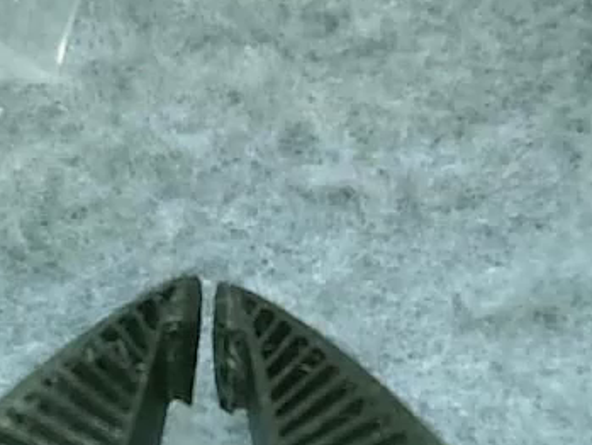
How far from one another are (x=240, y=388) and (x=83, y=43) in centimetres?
7.2

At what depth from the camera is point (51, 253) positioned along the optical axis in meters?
0.14

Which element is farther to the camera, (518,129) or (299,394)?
(518,129)

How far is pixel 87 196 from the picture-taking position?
0.455 ft

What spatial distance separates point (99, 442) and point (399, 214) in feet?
0.22

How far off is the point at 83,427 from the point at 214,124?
0.207 feet

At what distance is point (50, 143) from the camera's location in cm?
13.9

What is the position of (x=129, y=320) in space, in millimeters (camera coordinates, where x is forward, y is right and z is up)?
(112, -24, -14)

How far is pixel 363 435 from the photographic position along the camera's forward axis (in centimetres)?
9.6

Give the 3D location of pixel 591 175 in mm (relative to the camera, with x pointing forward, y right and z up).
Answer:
(138, 52, 8)

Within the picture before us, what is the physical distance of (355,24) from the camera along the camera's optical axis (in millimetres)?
140

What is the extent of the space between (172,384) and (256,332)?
0.01 meters

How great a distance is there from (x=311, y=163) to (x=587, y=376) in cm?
5.9

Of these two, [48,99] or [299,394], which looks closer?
[299,394]

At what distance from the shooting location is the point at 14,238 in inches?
5.44

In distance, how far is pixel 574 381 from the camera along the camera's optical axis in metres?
0.14

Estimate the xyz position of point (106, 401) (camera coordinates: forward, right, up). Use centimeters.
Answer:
(9.8, -2.4, -2.3)

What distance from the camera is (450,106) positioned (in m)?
0.14

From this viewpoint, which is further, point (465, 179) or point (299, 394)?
point (465, 179)

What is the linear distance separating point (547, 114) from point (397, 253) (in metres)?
0.04

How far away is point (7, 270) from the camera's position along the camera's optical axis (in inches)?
5.43
